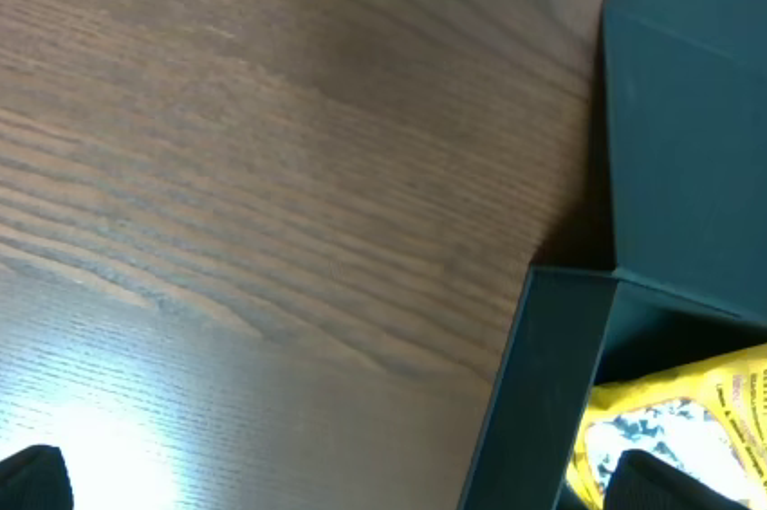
Along the tool's pointing axis, how far past the tip is the yellow packet in inches?
7.0

how much do we shift the wrist sideways to center the fingers on the yellow packet
Report lengths in inches. Count right as positive.
9.3

